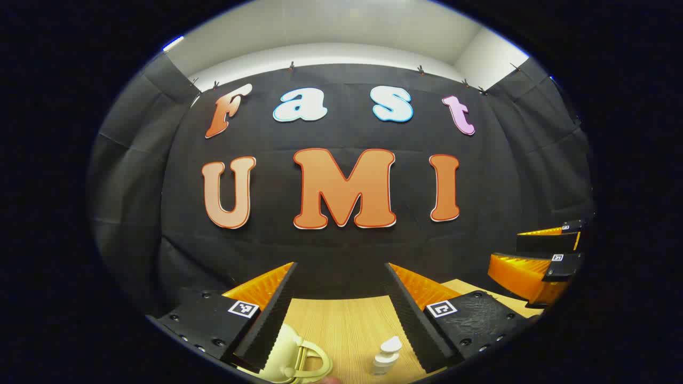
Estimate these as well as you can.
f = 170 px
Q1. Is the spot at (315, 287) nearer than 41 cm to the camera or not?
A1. Nope

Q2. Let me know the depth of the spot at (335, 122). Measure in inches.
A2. 25.7

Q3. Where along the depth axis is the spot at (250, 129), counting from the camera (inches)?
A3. 25.5

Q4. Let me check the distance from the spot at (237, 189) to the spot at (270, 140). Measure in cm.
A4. 27.5

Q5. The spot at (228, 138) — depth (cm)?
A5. 64.0

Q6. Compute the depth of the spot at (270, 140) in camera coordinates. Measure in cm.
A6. 64.7

